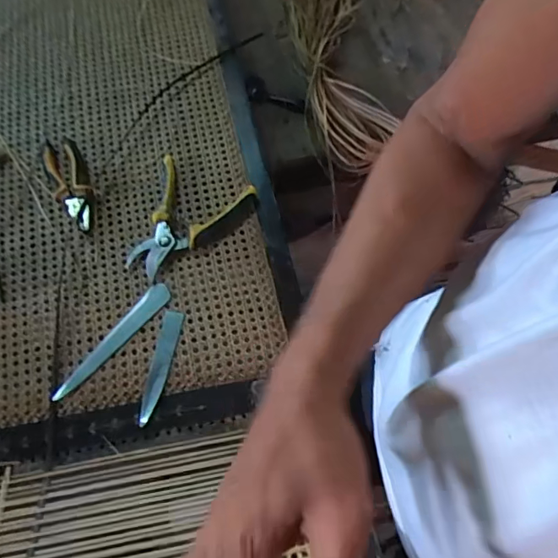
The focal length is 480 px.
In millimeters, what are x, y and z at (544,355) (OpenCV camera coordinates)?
(123, 36, 224)

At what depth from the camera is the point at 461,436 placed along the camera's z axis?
0.935ft

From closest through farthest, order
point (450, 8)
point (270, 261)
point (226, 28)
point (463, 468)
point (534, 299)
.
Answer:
point (534, 299) → point (463, 468) → point (270, 261) → point (226, 28) → point (450, 8)

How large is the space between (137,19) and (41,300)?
0.517 metres

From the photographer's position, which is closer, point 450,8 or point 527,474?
point 527,474

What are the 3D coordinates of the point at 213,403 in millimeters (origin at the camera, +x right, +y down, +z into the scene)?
(-76, 145, 552)

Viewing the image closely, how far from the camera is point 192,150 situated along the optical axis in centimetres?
70.8

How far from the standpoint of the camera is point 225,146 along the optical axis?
2.333 ft

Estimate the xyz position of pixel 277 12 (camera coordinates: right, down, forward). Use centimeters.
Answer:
(-0.4, -51.4, 95.7)

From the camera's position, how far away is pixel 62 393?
0.551 meters

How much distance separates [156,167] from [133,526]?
468mm

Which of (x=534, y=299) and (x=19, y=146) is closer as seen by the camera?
(x=534, y=299)

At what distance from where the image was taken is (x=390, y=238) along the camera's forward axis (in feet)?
0.977

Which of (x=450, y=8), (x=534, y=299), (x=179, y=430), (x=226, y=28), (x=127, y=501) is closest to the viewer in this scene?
(x=534, y=299)

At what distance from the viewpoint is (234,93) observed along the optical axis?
747 millimetres

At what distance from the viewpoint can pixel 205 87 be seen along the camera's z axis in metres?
0.754

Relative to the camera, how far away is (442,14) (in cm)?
97.7

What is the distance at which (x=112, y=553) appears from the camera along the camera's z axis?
44.4 cm

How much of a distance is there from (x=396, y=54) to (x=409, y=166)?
28.26 inches

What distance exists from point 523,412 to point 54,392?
0.501 m

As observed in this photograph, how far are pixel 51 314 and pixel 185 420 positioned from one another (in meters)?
0.220

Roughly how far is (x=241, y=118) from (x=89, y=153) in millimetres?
229
